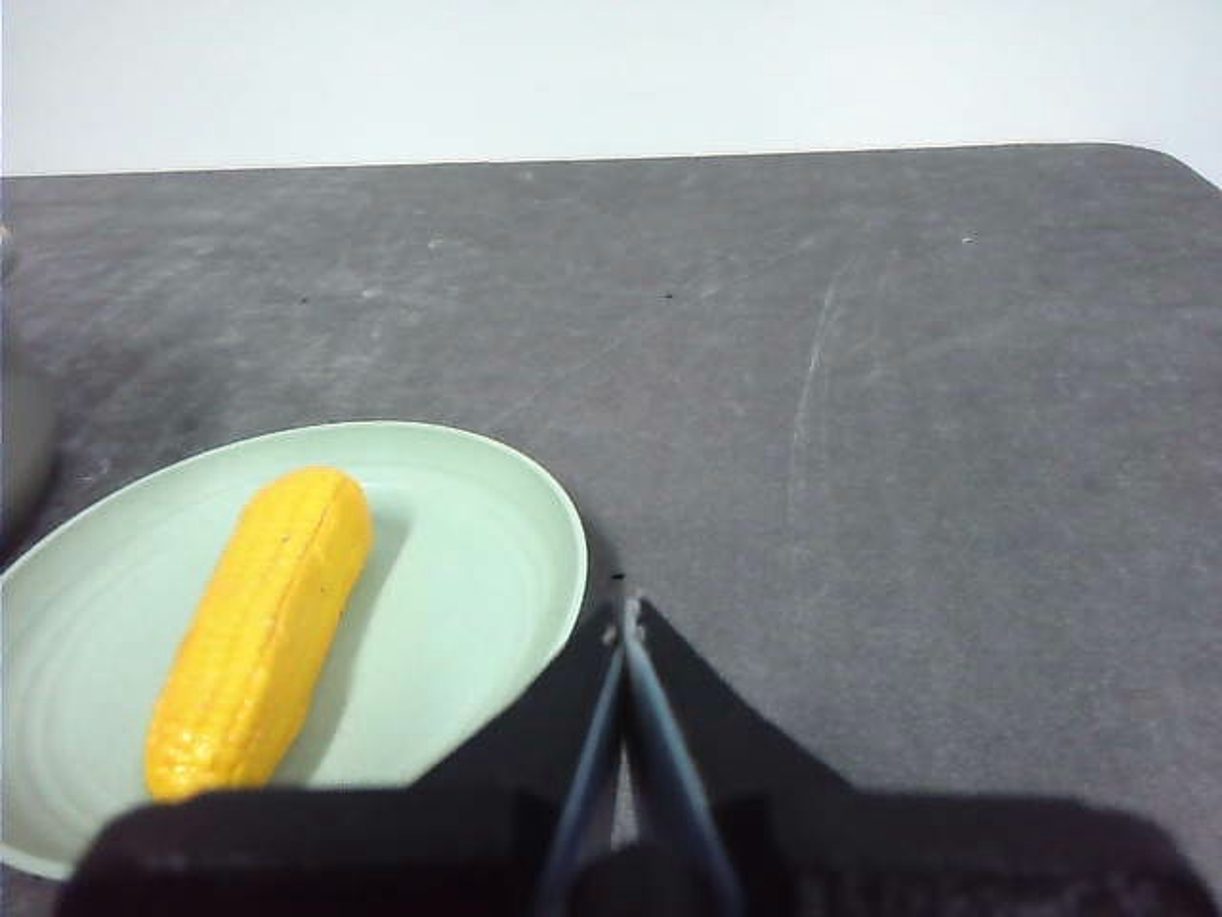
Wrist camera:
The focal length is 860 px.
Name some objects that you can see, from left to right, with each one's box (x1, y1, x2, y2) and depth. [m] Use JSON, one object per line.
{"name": "light green plate", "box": [0, 422, 586, 877], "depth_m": 0.310}
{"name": "yellow corn cob", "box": [145, 466, 372, 799], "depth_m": 0.231}

